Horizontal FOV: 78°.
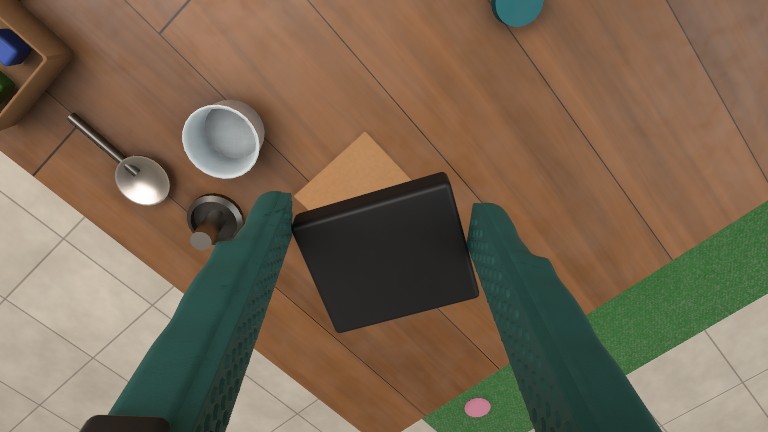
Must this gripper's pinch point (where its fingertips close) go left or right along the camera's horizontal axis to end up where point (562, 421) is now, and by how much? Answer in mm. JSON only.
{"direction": "right", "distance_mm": 33}

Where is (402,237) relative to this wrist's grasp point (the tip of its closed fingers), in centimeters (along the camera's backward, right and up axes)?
(0.7, 0.7, -0.6)

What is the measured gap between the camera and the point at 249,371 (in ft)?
5.684

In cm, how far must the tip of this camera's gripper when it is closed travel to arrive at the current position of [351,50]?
38.6

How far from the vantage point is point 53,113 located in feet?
1.743

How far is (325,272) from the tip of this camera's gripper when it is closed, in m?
0.027

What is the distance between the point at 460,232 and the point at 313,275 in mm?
53

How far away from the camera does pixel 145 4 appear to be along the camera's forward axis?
0.486 meters

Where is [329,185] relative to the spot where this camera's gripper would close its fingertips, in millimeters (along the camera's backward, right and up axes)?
(-403, -65, 38)

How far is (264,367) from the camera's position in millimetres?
1726

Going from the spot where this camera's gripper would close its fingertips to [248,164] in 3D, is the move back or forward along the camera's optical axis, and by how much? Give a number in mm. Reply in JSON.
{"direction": "forward", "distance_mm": 345}

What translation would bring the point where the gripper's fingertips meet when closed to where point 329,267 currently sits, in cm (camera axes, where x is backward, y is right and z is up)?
(0.2, -1.8, -1.7)

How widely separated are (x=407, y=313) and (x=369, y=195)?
0.047 meters

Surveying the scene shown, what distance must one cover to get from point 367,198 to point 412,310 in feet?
0.150

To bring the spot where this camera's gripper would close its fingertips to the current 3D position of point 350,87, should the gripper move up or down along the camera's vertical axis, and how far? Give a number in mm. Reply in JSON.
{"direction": "up", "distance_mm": 143}

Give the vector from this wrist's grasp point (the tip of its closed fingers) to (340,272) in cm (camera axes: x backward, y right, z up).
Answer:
(0.1, -1.4, -1.9)

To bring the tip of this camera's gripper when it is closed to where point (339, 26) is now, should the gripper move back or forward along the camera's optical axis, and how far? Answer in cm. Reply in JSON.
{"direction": "forward", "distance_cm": 33.0}

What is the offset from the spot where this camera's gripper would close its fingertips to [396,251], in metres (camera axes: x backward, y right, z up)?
(0.004, 0.005, -0.011)

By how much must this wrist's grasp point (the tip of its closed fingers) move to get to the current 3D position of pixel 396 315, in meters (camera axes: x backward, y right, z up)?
(-0.007, 0.005, -0.036)

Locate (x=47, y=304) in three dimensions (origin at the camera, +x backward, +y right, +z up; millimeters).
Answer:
(-1592, -1128, -297)
